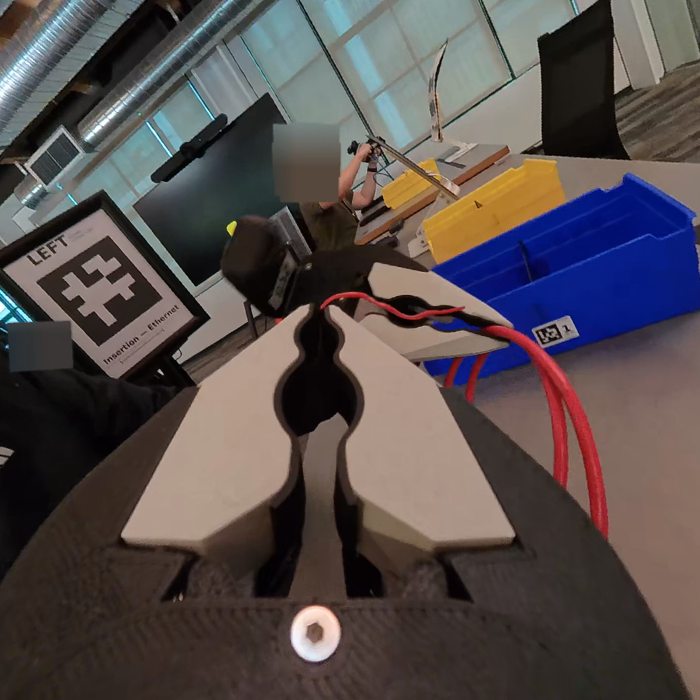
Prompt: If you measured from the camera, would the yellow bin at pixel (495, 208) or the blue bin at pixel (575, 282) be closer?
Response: the blue bin

